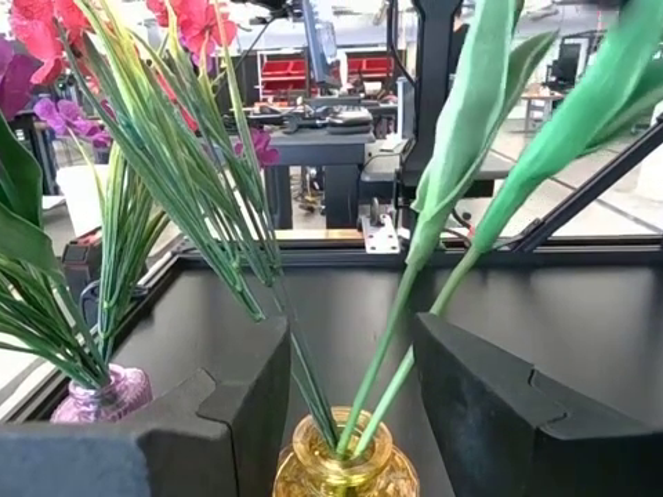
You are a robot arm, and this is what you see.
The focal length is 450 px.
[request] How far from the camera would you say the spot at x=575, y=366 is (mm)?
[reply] About 424 mm.
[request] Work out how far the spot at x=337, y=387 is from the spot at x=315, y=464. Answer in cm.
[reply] Somewhere around 20.8 cm.
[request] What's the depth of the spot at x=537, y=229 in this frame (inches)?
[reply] Looks like 25.4 in.
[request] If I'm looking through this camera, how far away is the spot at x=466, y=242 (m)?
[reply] Depth: 0.678 m.
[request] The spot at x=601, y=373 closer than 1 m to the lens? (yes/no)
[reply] yes
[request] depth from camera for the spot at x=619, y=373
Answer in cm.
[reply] Close to 41.5 cm.
